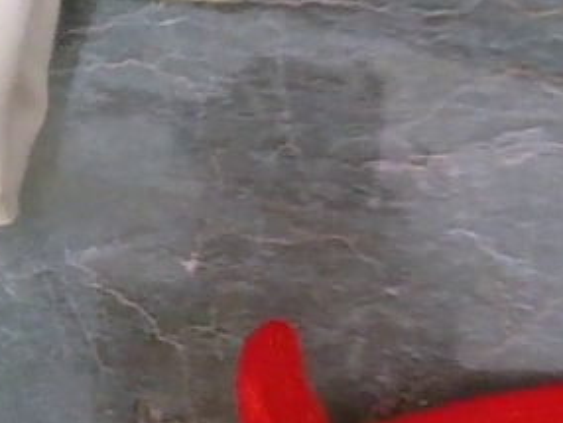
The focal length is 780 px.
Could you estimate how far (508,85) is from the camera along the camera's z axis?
108 millimetres

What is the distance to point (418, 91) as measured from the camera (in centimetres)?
10.8

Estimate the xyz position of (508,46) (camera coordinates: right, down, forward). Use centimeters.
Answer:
(3.2, -2.3, 10.8)

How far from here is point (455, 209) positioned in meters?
0.110

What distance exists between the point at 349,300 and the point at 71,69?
0.050 metres

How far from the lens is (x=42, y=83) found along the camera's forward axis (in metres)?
0.103

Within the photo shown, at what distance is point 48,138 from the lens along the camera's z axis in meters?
0.109

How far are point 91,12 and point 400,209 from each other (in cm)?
5.1

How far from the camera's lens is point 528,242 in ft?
0.362

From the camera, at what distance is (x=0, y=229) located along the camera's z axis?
11.0cm

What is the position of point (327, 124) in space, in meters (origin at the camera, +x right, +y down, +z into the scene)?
(0.007, -0.012, 0.108)

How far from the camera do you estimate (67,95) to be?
0.354ft

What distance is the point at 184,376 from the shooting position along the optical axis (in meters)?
0.112

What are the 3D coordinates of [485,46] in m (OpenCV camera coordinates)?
(0.029, -0.023, 0.108)

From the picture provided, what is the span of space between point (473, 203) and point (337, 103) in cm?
2.4
